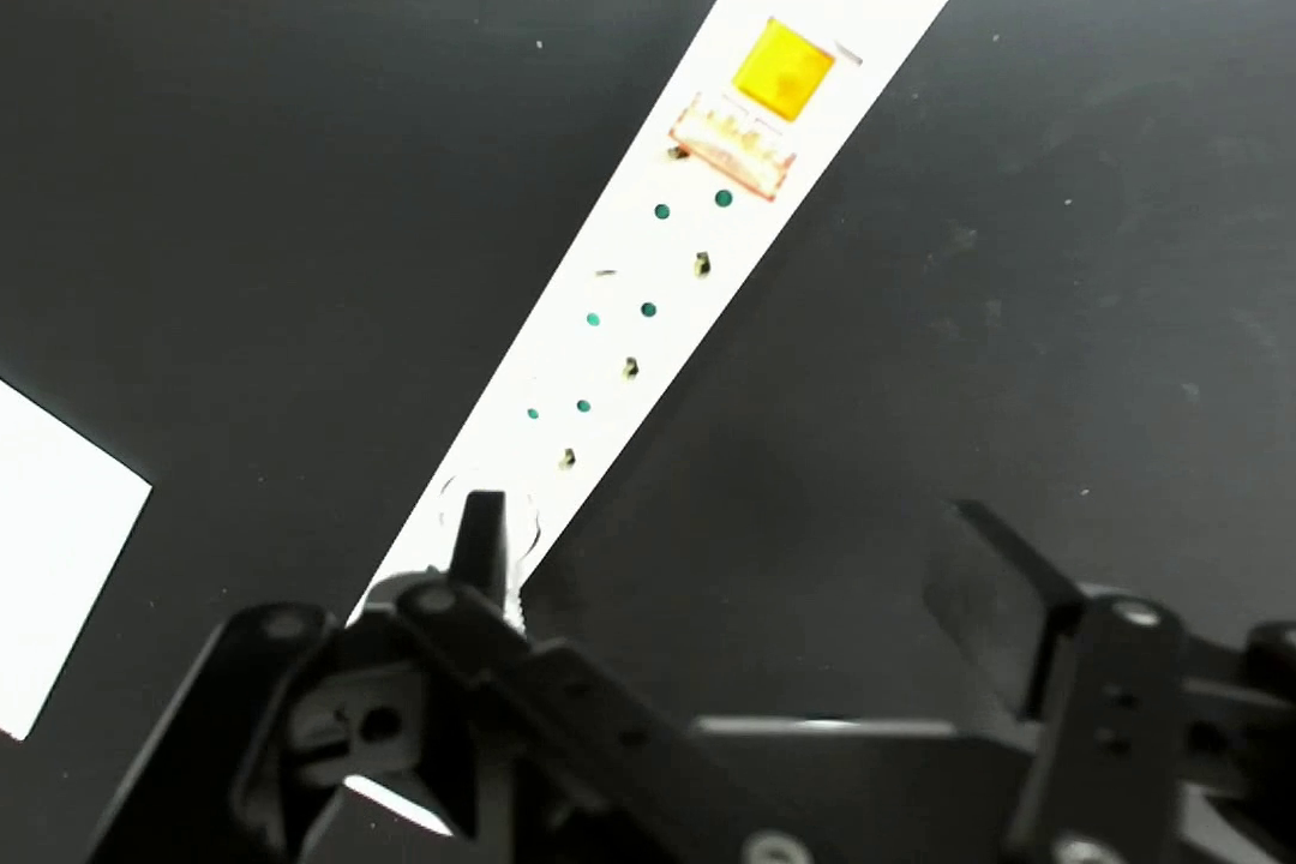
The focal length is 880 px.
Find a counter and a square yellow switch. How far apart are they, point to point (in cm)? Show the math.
Counter: at (268, 240), depth ~ 33.8 cm
Square yellow switch: at (785, 70), depth ~ 24.1 cm
Difference in the image plane ~ 17.6 cm
Depth difference = 33.8 - 24.1 = 9.7 cm
Total distance = sqrt(difference in the image plane**2 + depth difference**2) = sqrt(17.6**2 + 9.7**2) = 20.1 cm
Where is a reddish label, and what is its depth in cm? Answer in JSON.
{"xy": [736, 144], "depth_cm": 25.5}
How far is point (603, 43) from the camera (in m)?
0.281
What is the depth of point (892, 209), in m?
0.282
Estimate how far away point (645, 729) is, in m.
0.087
